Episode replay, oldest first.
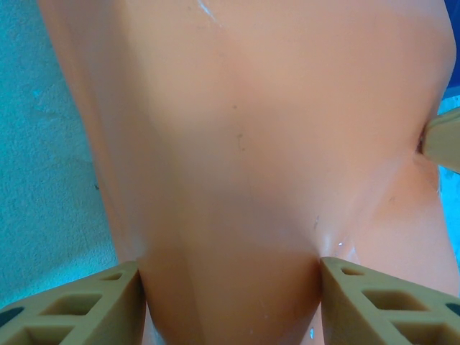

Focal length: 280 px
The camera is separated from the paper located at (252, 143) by 3.3 inches.
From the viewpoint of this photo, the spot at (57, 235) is 4.1 inches away.
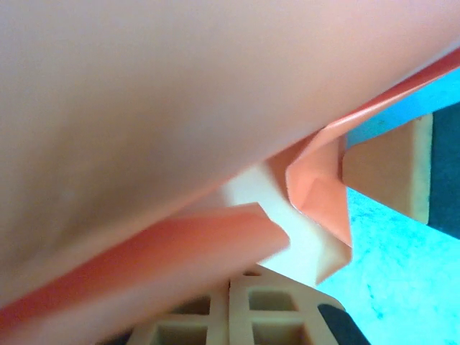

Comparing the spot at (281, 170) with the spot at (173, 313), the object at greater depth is the spot at (281, 170).
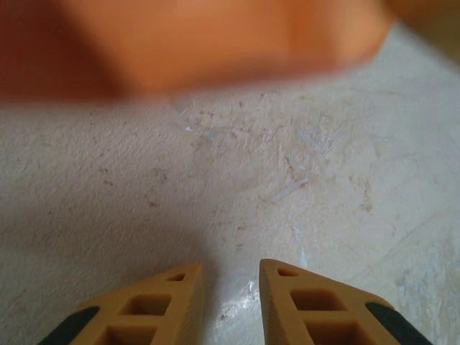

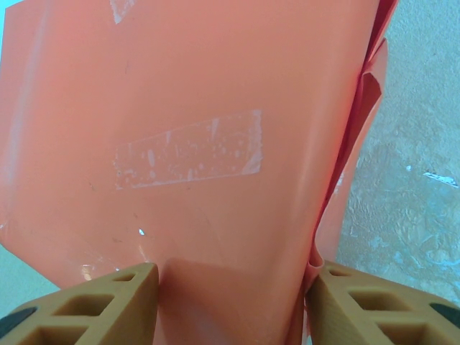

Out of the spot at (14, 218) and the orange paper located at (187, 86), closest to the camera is the orange paper located at (187, 86).
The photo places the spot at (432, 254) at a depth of 4.5 inches.
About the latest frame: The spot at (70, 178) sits 4.9 inches from the camera.
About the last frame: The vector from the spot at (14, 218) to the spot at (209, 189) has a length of 4.9 inches.
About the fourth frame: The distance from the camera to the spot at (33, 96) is 5.9 inches.
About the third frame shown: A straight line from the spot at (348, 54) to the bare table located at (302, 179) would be 3.7 inches long.
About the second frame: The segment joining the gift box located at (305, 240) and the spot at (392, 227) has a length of 2.0 inches.
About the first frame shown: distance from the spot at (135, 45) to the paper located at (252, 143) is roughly 1.6 inches
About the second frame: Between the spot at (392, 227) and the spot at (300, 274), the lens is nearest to the spot at (300, 274).
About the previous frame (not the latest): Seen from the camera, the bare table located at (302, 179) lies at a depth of 5.2 inches.
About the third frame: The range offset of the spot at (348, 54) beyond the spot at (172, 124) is 2.7 inches.
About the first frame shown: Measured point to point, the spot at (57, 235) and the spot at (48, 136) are 1.5 inches apart.
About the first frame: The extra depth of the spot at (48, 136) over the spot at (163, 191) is 1.0 inches.
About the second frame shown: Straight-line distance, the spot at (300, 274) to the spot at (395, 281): 2.2 inches.
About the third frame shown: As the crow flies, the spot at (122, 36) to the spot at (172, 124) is 1.4 inches.
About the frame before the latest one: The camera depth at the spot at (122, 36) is 3.9 inches.
